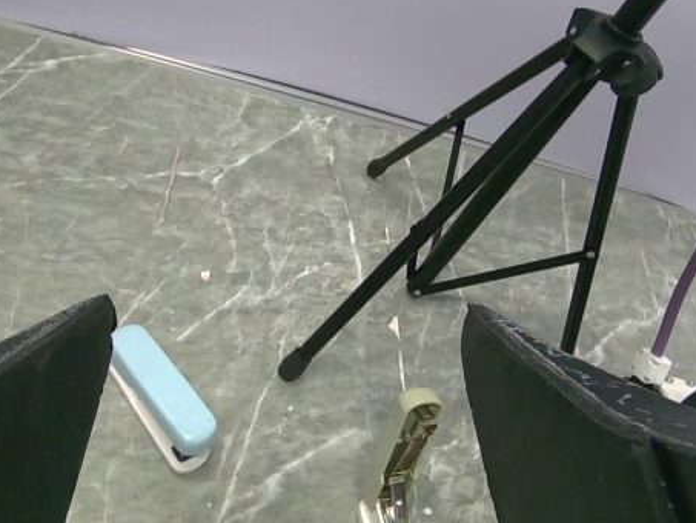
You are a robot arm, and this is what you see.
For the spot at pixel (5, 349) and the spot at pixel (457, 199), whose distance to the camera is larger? the spot at pixel (457, 199)
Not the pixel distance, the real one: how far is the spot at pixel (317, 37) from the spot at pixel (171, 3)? about 6.5 inches
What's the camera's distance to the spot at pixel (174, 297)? about 19.2 inches
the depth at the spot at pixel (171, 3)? about 24.9 inches
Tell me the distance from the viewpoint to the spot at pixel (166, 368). about 15.8 inches
